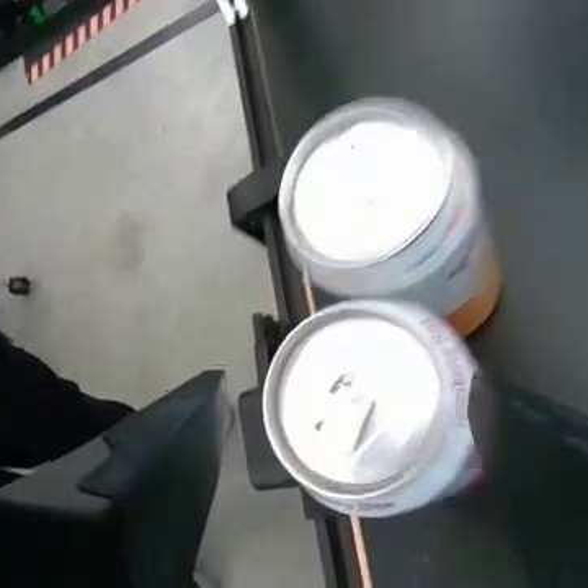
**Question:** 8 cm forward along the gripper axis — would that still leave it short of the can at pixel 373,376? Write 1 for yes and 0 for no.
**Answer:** 0

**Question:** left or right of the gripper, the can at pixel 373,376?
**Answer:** Right

